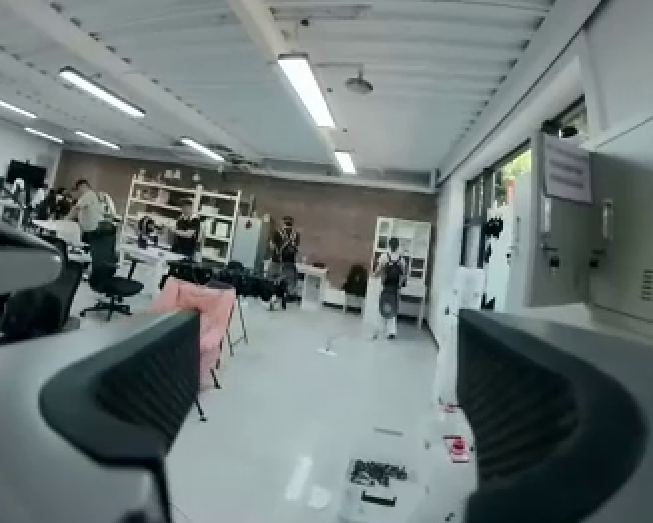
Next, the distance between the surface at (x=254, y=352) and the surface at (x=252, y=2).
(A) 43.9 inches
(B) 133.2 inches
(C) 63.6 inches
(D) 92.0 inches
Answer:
B
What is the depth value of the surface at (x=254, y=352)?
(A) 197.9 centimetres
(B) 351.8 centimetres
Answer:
B
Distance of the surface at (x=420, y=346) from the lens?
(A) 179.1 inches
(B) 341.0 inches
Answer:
A
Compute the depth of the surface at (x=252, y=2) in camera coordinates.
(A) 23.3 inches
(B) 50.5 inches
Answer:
B
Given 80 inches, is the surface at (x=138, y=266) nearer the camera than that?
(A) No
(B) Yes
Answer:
A
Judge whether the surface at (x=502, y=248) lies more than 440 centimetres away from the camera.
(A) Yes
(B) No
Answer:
B
